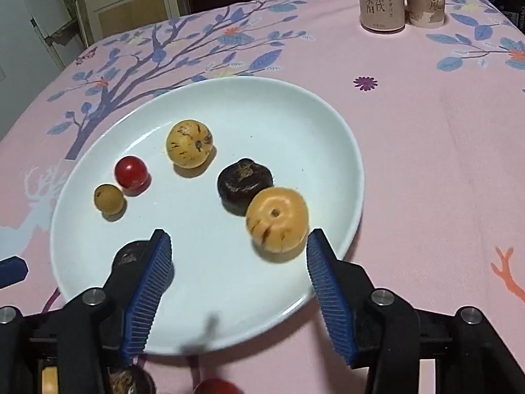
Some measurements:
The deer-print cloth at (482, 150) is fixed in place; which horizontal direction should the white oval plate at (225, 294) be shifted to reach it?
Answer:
Right
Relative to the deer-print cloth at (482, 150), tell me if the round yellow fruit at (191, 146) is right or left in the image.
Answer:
Left
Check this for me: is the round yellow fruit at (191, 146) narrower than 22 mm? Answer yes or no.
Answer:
No
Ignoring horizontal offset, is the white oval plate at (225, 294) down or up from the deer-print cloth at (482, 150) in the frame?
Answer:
Down
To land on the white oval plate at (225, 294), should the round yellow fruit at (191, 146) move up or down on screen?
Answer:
Down
